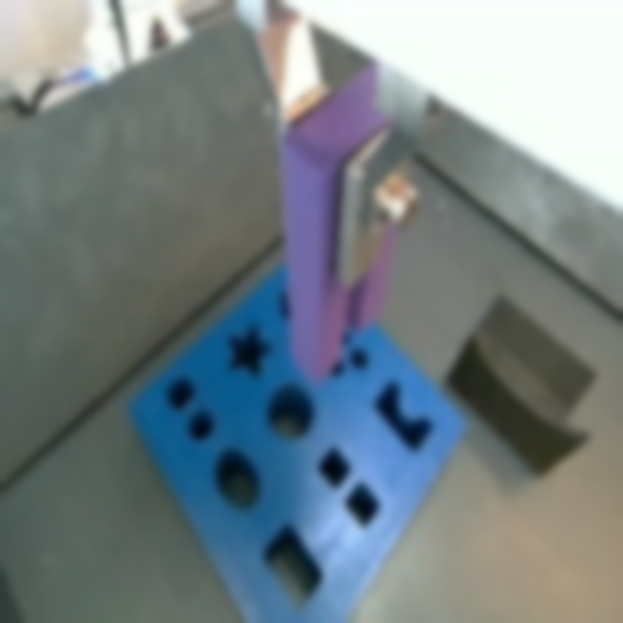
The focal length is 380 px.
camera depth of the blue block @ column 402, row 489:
329mm.
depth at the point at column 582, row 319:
487mm.
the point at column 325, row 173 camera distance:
113mm.
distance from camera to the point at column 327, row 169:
115mm.
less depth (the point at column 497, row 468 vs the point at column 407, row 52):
The point at column 407, row 52.
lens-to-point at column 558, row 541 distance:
363mm.
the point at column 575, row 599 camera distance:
342mm.
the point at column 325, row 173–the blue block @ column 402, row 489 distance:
272mm.
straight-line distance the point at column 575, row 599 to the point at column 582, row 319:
264mm.
